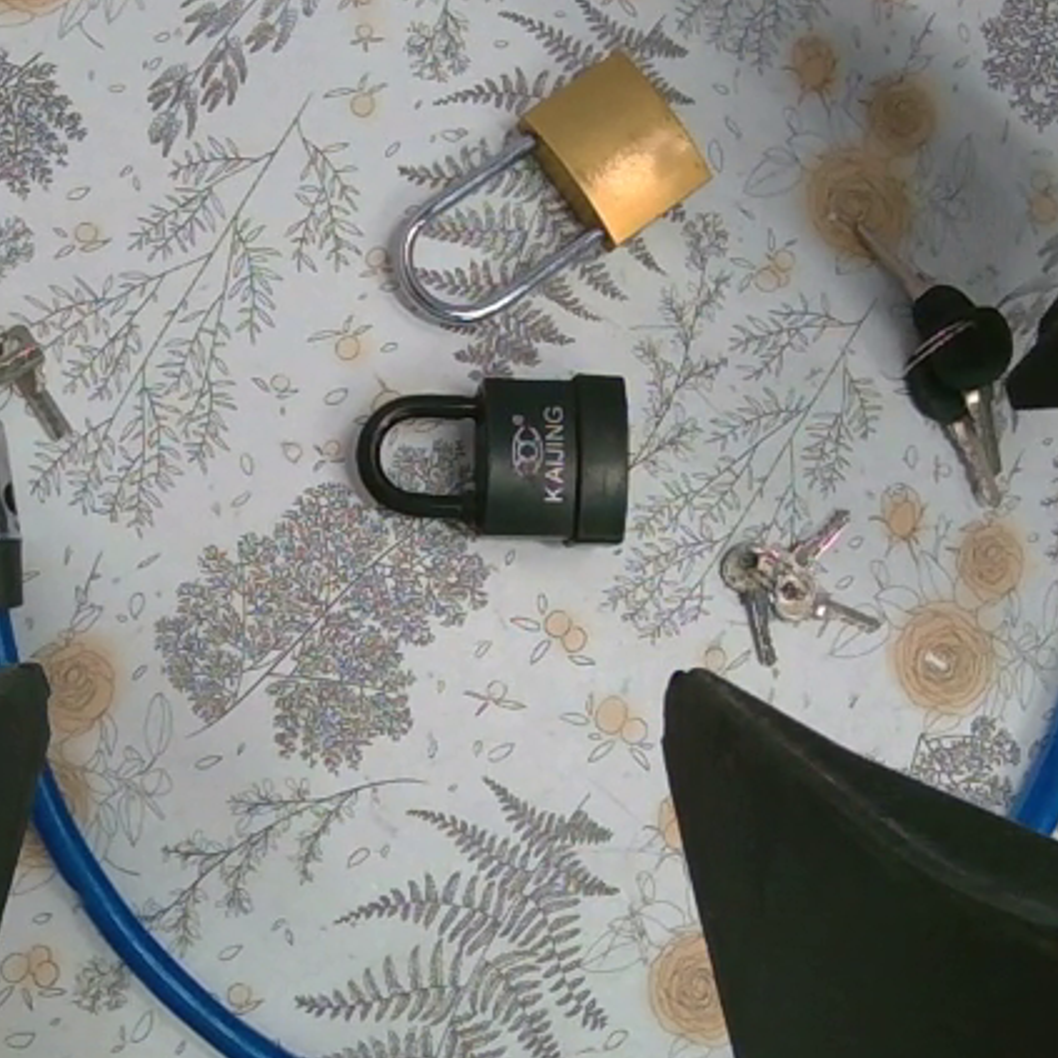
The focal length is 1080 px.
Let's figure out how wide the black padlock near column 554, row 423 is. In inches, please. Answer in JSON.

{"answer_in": 2.0}

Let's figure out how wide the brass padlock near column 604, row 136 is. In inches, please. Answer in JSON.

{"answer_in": 1.9}

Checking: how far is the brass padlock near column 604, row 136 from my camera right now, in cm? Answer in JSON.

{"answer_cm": 37.3}

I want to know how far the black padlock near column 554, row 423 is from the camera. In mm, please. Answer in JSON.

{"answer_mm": 352}

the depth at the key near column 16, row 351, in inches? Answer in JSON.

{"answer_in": 14.1}

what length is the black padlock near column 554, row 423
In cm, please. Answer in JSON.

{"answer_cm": 8.8}

